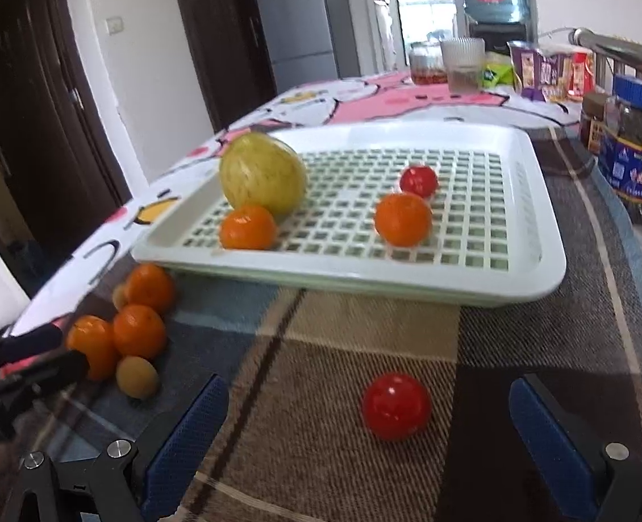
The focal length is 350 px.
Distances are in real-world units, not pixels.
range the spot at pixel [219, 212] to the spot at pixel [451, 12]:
125.2 inches
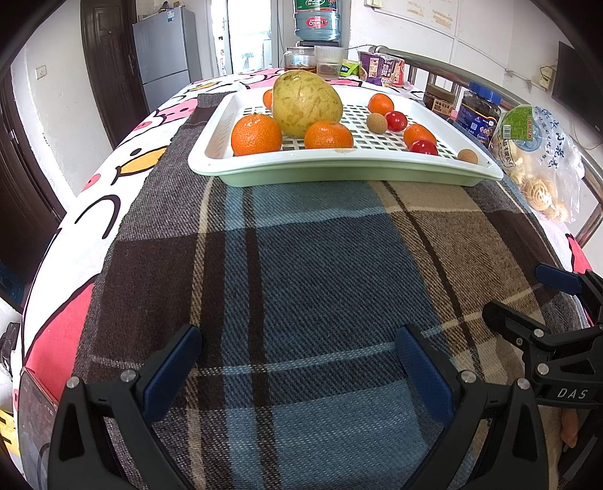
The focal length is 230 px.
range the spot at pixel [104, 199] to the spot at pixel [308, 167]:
9.4 inches
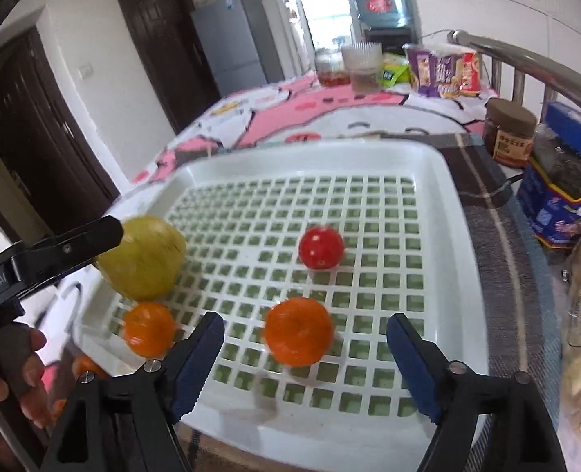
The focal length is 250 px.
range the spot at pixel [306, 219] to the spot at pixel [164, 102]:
79.3 inches
